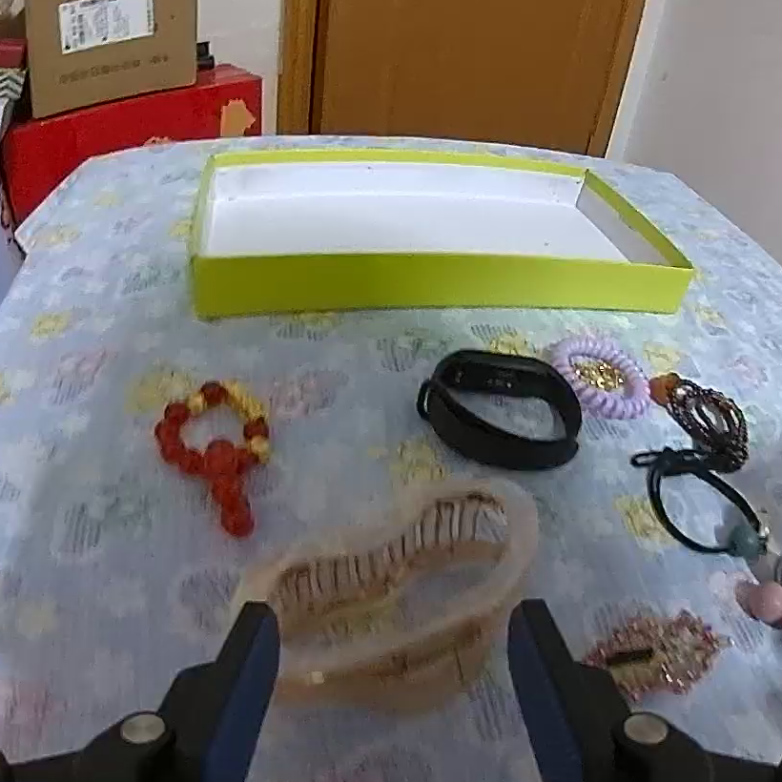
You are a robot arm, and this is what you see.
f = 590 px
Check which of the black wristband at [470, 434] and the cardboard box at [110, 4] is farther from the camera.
The cardboard box.
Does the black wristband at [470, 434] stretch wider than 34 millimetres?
Yes.
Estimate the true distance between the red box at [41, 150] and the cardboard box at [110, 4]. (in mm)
215 millimetres.
